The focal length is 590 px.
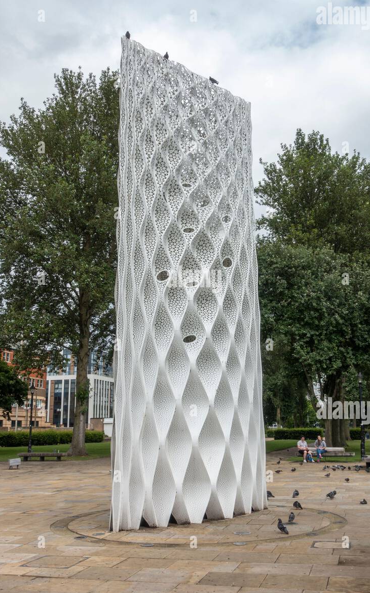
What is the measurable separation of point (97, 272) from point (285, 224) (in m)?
14.2

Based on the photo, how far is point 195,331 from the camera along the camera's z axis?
36.2 ft

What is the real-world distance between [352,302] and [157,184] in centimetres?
2015

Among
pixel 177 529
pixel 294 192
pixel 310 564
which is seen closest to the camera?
pixel 310 564

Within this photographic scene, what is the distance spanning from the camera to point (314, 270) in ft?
99.0

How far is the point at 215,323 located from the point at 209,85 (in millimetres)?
5083

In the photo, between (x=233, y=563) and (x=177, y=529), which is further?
(x=177, y=529)

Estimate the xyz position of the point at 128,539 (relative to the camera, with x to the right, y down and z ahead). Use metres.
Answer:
(-0.88, 3.83, 9.23)

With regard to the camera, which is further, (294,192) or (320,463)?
(294,192)

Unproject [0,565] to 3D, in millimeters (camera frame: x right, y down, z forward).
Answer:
(-2406, 3526, 7679)

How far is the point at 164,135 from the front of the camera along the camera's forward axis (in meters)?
11.6

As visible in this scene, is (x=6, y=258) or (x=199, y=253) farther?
(x=6, y=258)

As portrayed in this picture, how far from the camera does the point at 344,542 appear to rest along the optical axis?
8.49 m

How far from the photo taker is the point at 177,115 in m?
11.8

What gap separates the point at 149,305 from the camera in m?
11.0

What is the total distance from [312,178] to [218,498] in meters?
28.1

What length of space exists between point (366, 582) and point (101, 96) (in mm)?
28715

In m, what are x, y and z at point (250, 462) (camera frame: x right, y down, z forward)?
(1.28, 3.23, 11.37)

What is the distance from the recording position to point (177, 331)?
1079 centimetres

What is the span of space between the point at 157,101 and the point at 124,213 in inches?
91.1

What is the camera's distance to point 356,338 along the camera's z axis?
2936 centimetres

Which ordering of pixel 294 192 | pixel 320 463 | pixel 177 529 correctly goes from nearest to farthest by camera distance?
1. pixel 177 529
2. pixel 320 463
3. pixel 294 192

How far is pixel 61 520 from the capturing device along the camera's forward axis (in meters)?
11.3
